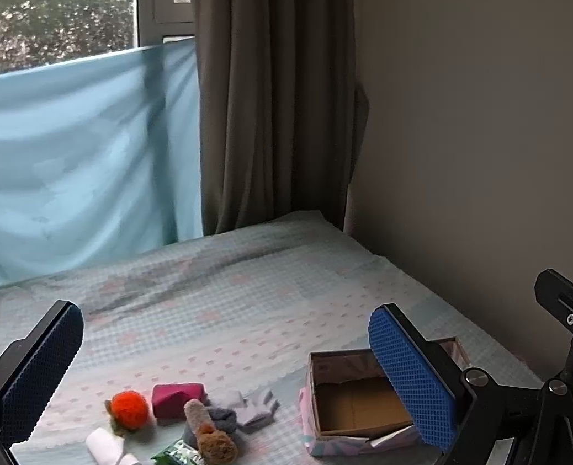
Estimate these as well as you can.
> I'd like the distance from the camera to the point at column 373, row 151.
1142mm
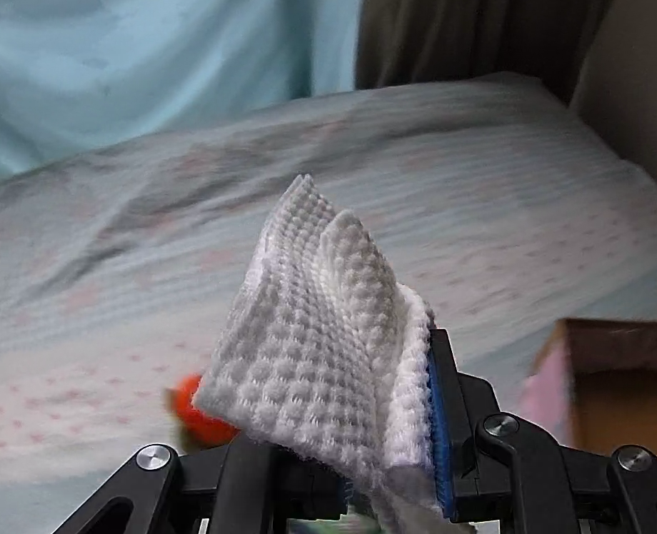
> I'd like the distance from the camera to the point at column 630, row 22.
674mm
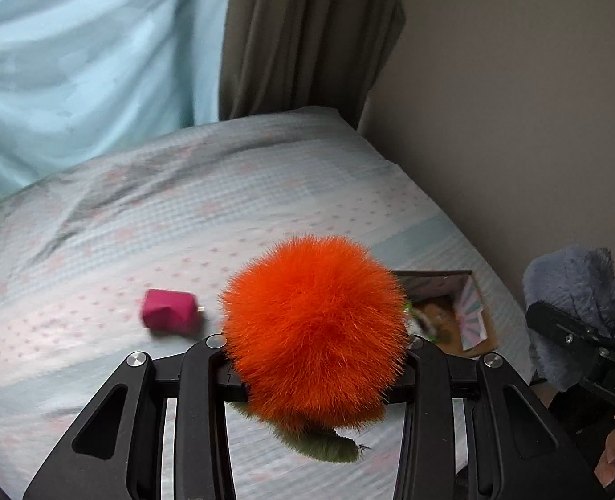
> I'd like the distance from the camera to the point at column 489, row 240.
715mm
